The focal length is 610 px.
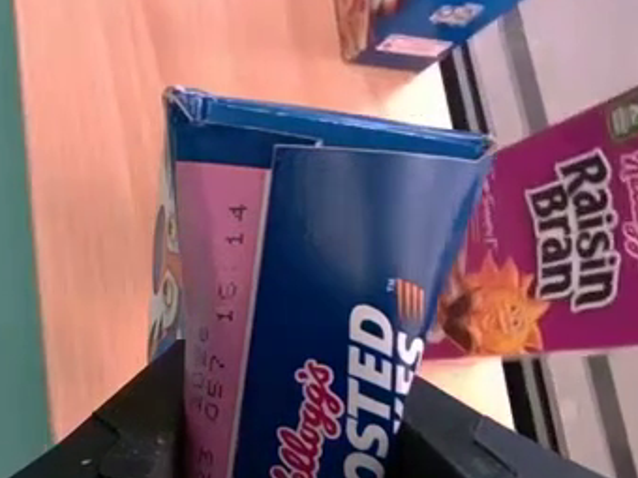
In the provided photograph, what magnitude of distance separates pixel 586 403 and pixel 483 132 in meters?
1.398

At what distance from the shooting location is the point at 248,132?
6.9cm

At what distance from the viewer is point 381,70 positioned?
0.293 meters

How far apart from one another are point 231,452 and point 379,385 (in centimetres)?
2.0

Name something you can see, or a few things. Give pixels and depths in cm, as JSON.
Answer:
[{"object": "Raisin Bran box", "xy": [603, 225], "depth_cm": 19.0}]

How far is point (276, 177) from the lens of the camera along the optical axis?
0.226 feet

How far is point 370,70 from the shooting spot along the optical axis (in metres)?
0.290

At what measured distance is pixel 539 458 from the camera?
69 mm

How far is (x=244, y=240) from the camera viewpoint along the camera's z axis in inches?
2.76

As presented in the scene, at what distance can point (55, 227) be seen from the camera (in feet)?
0.670

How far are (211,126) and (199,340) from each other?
26 millimetres

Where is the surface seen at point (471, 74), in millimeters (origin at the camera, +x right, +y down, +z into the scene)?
(85, -94, 371)

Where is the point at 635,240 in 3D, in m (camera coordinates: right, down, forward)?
(0.085, 0.001, 0.181)

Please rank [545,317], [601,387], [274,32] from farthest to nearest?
1. [601,387]
2. [274,32]
3. [545,317]

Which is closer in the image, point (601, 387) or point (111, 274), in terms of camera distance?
point (111, 274)

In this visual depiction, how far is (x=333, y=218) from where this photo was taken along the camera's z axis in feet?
0.228

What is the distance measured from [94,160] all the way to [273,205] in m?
0.169

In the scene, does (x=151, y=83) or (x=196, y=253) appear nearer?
(x=196, y=253)
